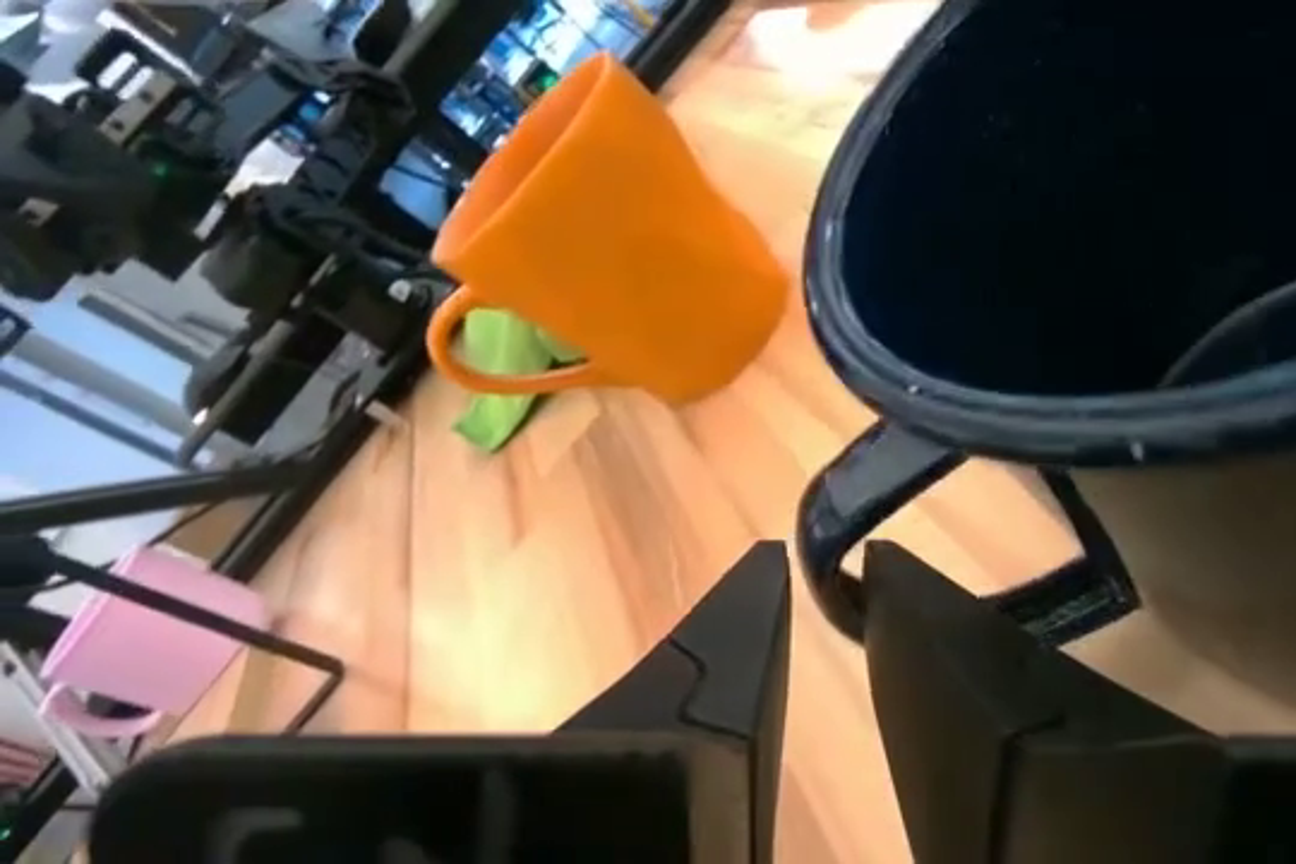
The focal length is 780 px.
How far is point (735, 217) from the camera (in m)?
0.273
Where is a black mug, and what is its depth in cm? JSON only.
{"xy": [1249, 265], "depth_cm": 14.4}
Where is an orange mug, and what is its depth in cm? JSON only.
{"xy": [610, 229], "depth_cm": 23.5}
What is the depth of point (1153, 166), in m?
0.132
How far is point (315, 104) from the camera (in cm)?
66.3
